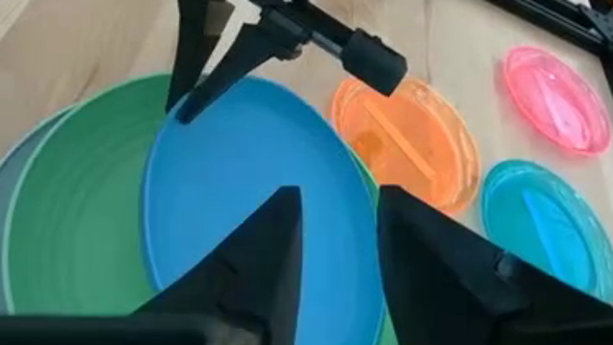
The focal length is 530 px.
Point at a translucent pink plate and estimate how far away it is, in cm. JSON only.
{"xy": [554, 96], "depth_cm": 65.4}
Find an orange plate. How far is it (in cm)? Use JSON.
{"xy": [405, 130], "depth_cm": 50.8}
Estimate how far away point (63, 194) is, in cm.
31.5
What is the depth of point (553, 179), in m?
0.54
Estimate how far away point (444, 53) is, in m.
0.61
